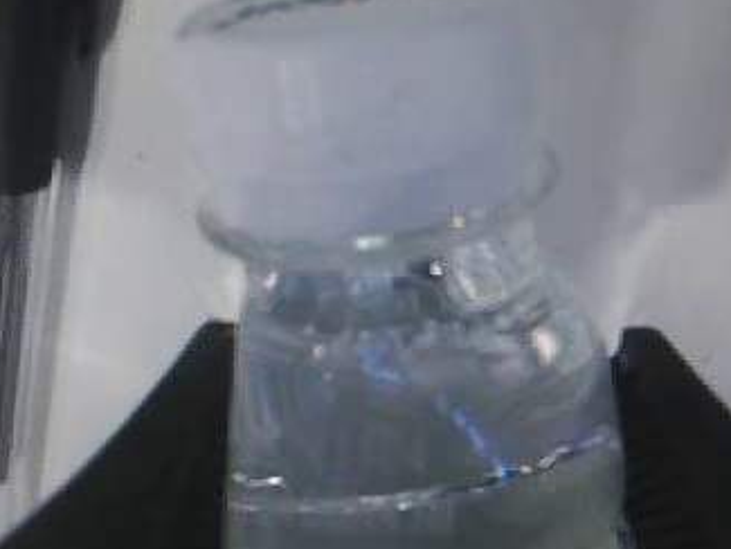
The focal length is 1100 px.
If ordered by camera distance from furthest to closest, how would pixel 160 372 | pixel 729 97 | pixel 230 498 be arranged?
pixel 160 372 > pixel 729 97 > pixel 230 498

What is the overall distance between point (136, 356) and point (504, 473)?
0.227 feet

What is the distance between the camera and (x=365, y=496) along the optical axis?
0.331 feet

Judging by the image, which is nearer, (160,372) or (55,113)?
(55,113)

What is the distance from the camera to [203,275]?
0.473ft

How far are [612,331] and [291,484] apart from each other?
54mm

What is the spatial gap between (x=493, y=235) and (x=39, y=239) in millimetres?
57

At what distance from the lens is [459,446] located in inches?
3.87

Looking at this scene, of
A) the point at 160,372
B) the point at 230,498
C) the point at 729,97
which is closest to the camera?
the point at 230,498

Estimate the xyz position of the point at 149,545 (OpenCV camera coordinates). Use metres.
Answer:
(-0.015, 0.019, 0.082)

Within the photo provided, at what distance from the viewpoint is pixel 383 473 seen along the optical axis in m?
0.100

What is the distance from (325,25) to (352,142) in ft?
0.047

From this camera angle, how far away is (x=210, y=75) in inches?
5.14

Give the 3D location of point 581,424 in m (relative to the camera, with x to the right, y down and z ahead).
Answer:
(0.019, 0.013, 0.100)

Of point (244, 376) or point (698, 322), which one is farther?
point (698, 322)

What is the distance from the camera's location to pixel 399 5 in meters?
0.124

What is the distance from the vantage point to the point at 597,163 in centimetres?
13.1

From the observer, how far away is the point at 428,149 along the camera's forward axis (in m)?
0.131

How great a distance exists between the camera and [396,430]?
10.1 cm

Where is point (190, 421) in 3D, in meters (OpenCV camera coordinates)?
(-0.015, 0.012, 0.099)

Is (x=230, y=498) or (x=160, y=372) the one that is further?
(x=160, y=372)

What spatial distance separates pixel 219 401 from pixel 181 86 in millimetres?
46

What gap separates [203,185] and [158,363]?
27 millimetres
